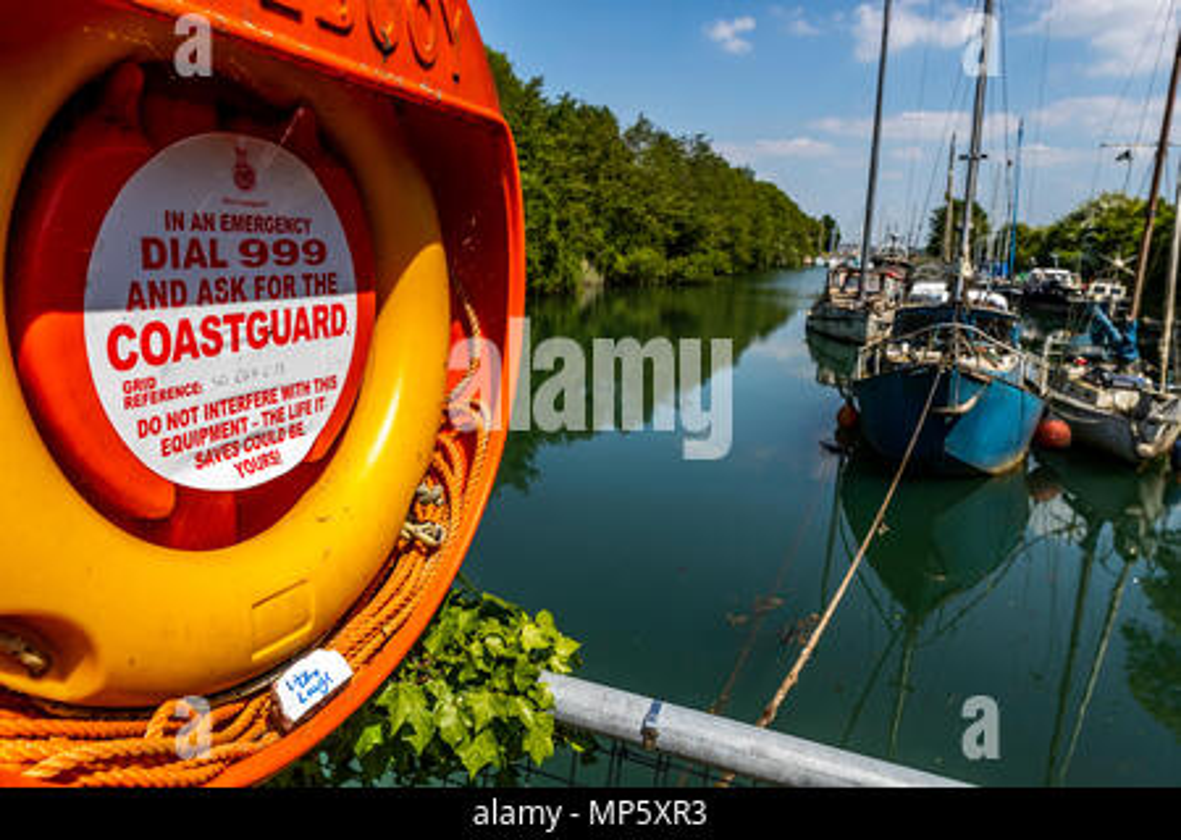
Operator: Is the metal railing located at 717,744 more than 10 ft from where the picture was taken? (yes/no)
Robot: no
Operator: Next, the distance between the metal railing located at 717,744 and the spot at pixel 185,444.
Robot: 3 ft
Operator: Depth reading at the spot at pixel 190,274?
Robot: 4 ft
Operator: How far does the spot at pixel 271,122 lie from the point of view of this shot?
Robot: 4 ft
